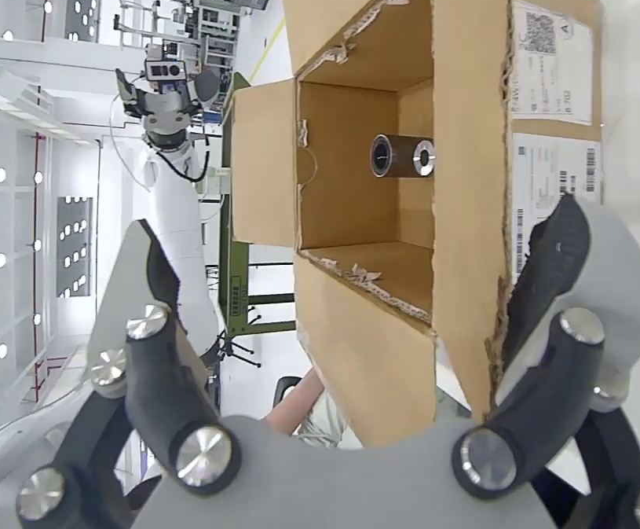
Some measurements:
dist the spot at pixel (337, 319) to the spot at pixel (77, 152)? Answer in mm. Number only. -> 7863
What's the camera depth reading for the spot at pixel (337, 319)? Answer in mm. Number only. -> 372
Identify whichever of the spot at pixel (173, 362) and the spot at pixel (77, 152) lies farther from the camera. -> spot at pixel (77, 152)
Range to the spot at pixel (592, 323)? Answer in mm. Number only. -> 70
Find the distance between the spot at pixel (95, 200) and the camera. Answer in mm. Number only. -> 6788
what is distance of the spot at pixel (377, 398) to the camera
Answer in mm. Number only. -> 309
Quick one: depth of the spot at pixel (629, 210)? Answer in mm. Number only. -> 243
